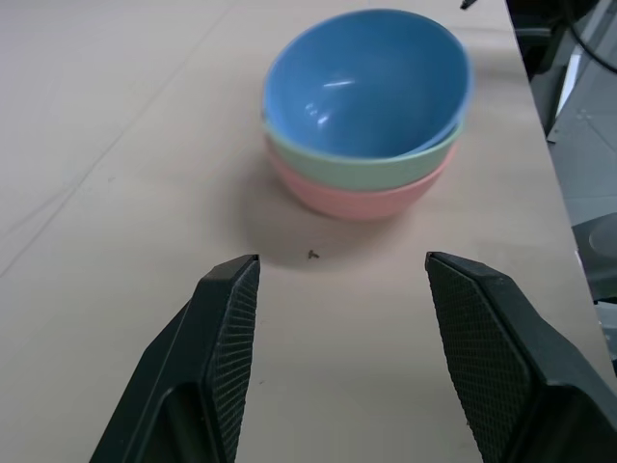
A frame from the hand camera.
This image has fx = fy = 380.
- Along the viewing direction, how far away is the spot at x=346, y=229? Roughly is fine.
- The depth of the spot at x=346, y=229 is 27 cm.
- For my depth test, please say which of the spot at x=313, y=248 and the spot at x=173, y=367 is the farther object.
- For the spot at x=313, y=248 versus the spot at x=173, y=367, the deeper object is the spot at x=313, y=248.
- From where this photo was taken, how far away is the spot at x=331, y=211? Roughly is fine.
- Looking through the camera, the spot at x=331, y=211 is about 25 cm away.
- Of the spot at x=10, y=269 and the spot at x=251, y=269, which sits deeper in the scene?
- Between the spot at x=10, y=269 and the spot at x=251, y=269, the greater distance from the camera belongs to the spot at x=10, y=269.
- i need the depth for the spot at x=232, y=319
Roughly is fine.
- The spot at x=232, y=319 is at a depth of 7 cm.
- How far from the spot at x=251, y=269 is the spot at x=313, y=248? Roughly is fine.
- The distance from the spot at x=313, y=248 to the spot at x=251, y=269 is 17 cm.
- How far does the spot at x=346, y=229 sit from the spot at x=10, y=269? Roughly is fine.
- The distance separating the spot at x=10, y=269 and the spot at x=346, y=229 is roughly 24 cm.
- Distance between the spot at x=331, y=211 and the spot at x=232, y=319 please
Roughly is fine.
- A string stretched from the spot at x=331, y=211 to the spot at x=232, y=319 would measure 18 cm.
